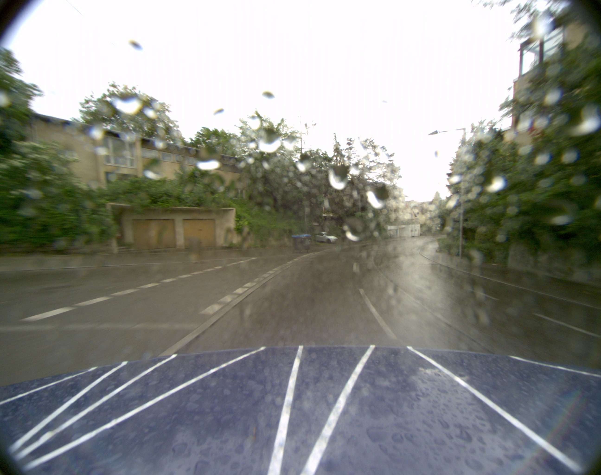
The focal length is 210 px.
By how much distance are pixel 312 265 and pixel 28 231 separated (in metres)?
12.8

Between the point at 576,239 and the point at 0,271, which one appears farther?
the point at 0,271

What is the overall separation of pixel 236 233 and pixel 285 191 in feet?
29.4

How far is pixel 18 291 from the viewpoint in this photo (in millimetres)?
5260

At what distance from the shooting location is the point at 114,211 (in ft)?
45.0

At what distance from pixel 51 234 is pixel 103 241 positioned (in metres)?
1.79

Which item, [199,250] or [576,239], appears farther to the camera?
[199,250]

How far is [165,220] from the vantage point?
15.0 m

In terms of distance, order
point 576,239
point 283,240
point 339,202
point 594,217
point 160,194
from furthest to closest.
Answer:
point 339,202 > point 283,240 > point 160,194 > point 576,239 > point 594,217

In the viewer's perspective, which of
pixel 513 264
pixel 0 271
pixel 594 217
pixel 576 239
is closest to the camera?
pixel 594 217

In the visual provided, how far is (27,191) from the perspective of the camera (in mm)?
9410

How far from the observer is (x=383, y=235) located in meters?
44.2

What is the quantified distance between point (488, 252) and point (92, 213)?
69.4ft

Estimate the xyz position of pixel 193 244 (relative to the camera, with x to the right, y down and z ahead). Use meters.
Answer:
(-8.36, 0.39, 16.27)

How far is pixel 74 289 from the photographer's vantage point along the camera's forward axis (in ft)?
18.7

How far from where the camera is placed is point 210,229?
56.5 feet

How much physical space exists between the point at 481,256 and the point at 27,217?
2182 cm

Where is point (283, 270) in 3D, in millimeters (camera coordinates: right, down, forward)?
(-807, 1365, 9547)

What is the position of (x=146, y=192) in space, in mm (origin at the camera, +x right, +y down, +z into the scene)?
(-10074, -3069, 13728)

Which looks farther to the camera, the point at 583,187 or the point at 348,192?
the point at 348,192

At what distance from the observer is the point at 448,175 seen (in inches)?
678

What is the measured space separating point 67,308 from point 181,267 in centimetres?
535

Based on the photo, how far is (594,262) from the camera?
6.04 metres
